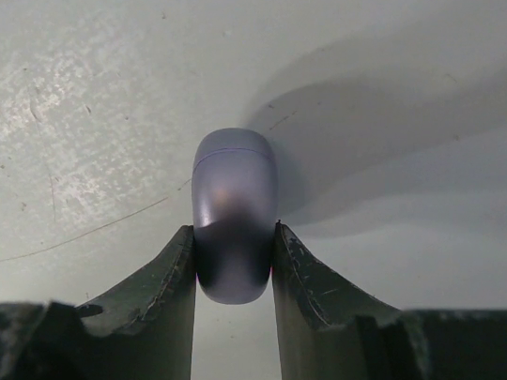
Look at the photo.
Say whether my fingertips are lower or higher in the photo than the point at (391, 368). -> higher
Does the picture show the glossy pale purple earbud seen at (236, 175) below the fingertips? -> no
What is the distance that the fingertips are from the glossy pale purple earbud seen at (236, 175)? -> 0.034 metres
